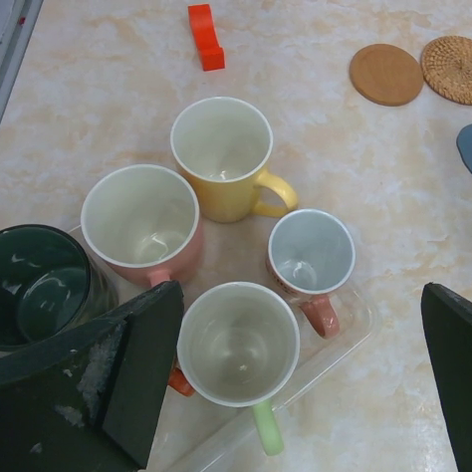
Judging by the camera view, is the yellow cup at (222,138) farther away than 5 in from the gripper's fingertips, straight-line? Answer yes or no.
Answer: Yes.
which object is closer to the fingertips, the green-handled cup at (240,336) or the dark cup at (32,289)? just the name please.
Answer: The green-handled cup.
To land on the green handle at (264,415), should the yellow cup at (222,138) move up or down on screen?
Answer: Down.
Reply with right or left: which side of the green handle at (264,415) is the dark cup at (32,289) on in the image?
Answer: Left.
The pink handle at (319,313) stays where it is. Does the green handle at (264,415) need to move up or down in the image to get there?
Answer: Up.
From the camera's view, compared with the pink handle at (319,313), is the yellow cup at (222,138) right or left?
Answer: Left.
Is a 2 in forward movement of the gripper going to undershoot the pink handle at (319,313) with the fingertips? Answer yes or no.
Answer: Yes.
